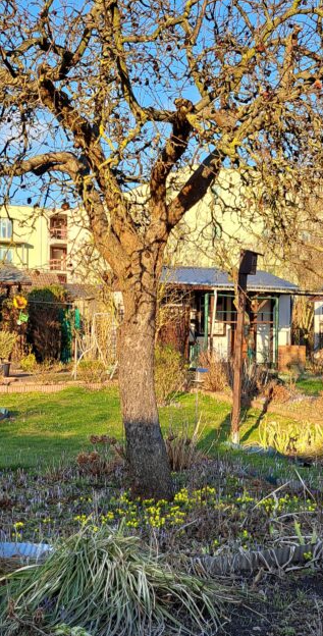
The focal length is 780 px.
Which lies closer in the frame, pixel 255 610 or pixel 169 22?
pixel 255 610

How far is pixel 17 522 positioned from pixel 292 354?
70.1ft

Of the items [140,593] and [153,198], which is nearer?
[140,593]

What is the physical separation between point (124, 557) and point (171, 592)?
36cm

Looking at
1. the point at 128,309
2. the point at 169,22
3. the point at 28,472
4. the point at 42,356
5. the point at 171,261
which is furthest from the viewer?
the point at 42,356

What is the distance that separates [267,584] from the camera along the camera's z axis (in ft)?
16.4

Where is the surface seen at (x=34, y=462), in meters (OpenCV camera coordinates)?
(-1.47, 1.65, 9.10)

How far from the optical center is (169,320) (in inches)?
726

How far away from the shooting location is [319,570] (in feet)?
17.4

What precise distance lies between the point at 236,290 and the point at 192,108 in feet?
18.9

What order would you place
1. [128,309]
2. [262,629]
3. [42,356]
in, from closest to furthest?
[262,629]
[128,309]
[42,356]

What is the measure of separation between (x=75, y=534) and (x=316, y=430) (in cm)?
636

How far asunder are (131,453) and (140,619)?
2636 mm

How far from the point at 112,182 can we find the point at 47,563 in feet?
9.62

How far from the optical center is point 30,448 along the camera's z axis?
10361 mm

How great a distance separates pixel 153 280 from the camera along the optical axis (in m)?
6.82

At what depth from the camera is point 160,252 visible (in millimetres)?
6934

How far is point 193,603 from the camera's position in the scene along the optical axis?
441cm

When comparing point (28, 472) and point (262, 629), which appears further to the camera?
point (28, 472)

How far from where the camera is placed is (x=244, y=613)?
14.9 ft

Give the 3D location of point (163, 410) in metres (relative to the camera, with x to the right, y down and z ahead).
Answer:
(0.03, 1.63, 14.05)

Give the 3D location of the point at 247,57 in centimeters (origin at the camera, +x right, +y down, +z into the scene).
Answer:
(61, -184, 542)

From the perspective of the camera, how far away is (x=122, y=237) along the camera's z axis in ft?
22.3
